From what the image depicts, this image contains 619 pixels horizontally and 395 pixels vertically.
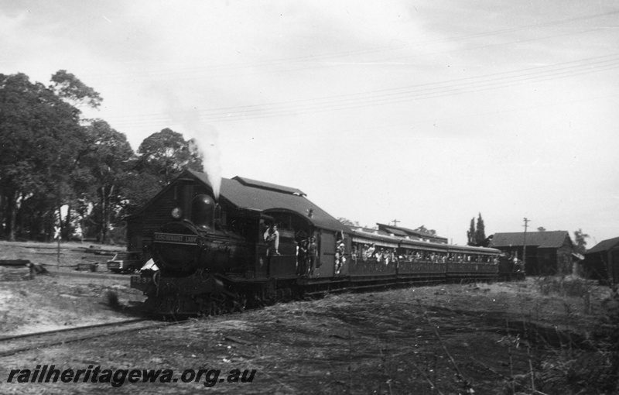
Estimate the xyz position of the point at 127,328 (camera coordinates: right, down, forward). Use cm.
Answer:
(-403, 289, 1240)

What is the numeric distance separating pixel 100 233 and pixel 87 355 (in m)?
50.6

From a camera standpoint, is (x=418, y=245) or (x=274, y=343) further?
(x=418, y=245)

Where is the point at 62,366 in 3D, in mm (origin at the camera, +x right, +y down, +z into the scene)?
(-3506, 2398, 7941)

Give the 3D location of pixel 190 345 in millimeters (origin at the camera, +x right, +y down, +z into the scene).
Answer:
(-1998, 2493, 9422)

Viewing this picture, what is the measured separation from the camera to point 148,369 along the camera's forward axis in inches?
309

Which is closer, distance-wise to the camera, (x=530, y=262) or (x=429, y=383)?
(x=429, y=383)

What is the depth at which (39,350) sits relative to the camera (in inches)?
360

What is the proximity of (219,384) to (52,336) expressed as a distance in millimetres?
5530

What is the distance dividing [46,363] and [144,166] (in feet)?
148

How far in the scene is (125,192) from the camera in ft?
166

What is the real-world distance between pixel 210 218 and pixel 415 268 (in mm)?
18912

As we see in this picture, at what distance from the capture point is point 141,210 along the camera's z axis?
115ft

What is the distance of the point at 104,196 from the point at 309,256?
142ft

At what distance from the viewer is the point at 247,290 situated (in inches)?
595

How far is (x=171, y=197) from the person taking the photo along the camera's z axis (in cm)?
3422

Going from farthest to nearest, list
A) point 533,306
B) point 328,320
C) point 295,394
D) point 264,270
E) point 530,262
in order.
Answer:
point 530,262 → point 533,306 → point 264,270 → point 328,320 → point 295,394

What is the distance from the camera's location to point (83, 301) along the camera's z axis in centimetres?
1541

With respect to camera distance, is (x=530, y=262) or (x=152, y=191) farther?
(x=530, y=262)

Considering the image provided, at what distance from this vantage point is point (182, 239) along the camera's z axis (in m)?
13.6

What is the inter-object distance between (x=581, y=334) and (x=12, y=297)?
12876 mm

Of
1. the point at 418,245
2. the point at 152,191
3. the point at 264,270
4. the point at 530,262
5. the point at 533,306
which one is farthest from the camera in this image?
the point at 530,262

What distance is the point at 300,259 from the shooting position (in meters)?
17.7
